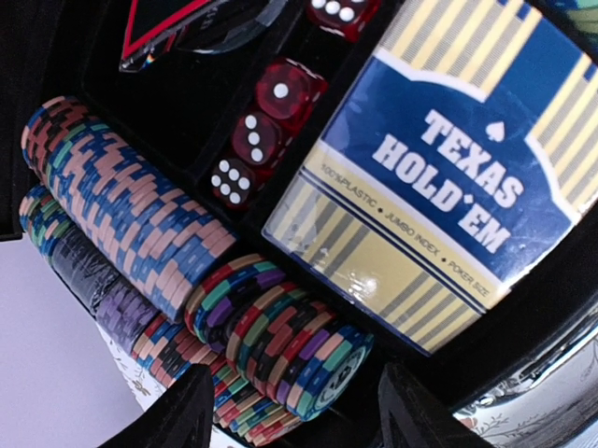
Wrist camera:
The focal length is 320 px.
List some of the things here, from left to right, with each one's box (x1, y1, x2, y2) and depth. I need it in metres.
black card box: [0, 0, 598, 448]; 0.060 m
poker chip: [21, 97, 236, 321]; 0.088 m
poker chip: [193, 261, 277, 343]; 0.089 m
red translucent die: [209, 158, 269, 209]; 0.095 m
red translucent die: [232, 110, 292, 169]; 0.088 m
red translucent die: [256, 60, 328, 133]; 0.081 m
Texas Hold'em card box: [263, 0, 598, 355]; 0.064 m

